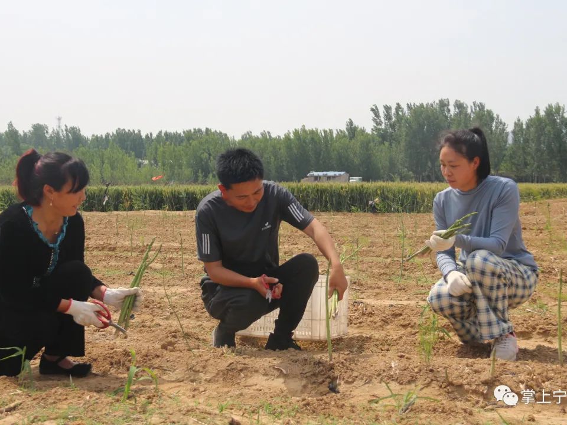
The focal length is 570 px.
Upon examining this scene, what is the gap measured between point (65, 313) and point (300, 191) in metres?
15.0

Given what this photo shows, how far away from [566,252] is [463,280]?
3559mm

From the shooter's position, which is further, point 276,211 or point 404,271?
point 404,271

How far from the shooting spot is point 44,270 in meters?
2.52

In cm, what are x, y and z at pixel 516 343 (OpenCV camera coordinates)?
(107, 60, 263)

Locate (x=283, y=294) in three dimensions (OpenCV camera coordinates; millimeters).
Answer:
(-1, 411, 2863)

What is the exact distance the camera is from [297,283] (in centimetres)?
283

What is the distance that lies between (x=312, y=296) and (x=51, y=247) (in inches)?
53.2

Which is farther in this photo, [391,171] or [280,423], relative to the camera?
[391,171]

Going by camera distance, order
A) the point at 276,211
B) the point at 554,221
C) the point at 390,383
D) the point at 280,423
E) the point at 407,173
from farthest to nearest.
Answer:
the point at 407,173, the point at 554,221, the point at 276,211, the point at 390,383, the point at 280,423

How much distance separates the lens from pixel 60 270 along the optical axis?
2.52m

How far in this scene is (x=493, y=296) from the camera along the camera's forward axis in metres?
2.61

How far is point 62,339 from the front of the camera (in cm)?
254

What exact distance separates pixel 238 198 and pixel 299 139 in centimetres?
4246

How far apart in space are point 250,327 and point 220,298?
0.48 metres

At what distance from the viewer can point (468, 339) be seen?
2826mm

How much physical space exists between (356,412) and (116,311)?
7.69 feet

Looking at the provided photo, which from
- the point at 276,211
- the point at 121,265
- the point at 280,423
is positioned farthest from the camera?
the point at 121,265

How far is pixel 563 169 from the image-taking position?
40169 mm

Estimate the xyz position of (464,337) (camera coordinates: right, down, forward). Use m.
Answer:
(0.89, 0.62, 2.83)

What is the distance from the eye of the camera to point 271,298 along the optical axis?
2.83 meters

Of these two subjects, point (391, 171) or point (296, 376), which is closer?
point (296, 376)

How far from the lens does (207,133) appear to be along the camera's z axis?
2381 inches
